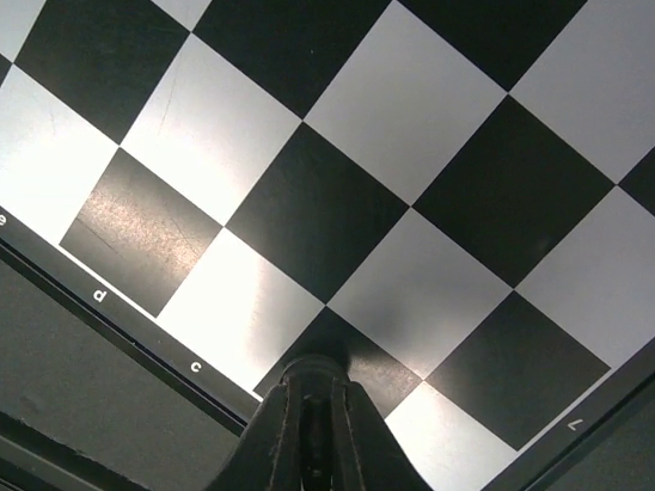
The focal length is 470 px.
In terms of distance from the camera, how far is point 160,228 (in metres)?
0.114

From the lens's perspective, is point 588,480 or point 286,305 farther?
point 588,480

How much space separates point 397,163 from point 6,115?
0.095 metres

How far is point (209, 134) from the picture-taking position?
10.7 centimetres

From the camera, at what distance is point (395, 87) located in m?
0.102

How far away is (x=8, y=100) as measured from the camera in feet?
0.355

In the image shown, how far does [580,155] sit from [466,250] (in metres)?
0.031

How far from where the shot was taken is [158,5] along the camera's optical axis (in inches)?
3.96

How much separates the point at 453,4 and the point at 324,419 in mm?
89

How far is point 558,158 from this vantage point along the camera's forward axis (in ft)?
0.342

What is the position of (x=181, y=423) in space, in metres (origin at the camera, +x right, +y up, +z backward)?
(-0.047, -0.057, -0.146)

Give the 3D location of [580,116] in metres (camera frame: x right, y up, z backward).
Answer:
(0.054, 0.027, -0.102)

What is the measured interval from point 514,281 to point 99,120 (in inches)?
4.13

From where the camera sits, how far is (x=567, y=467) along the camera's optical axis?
0.124 metres

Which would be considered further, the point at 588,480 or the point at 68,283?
the point at 588,480

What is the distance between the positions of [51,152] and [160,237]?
0.110 feet

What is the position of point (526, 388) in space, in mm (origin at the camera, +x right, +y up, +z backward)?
(49, -36, -118)

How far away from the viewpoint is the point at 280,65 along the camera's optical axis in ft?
0.336

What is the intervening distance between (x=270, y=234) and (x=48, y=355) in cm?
8.9

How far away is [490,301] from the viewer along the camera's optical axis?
11.3cm
